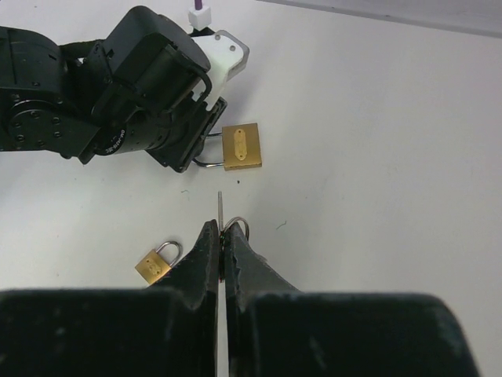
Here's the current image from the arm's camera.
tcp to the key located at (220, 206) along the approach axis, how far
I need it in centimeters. Still 18.0 cm.
